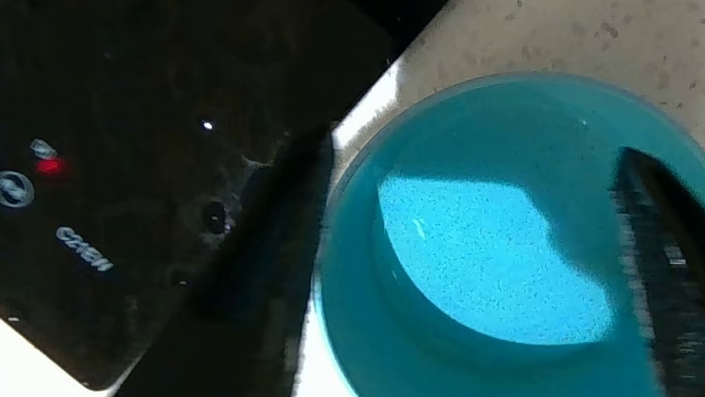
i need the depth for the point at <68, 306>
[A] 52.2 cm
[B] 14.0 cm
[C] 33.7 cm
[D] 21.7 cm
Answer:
D
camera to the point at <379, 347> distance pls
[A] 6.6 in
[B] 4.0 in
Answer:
A
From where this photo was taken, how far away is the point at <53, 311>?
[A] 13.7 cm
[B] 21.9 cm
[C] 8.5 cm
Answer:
B
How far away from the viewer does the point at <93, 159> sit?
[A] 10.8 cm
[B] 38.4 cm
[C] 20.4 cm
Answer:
C
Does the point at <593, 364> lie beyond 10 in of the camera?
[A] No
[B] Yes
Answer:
A
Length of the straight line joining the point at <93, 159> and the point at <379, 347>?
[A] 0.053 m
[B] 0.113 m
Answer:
B
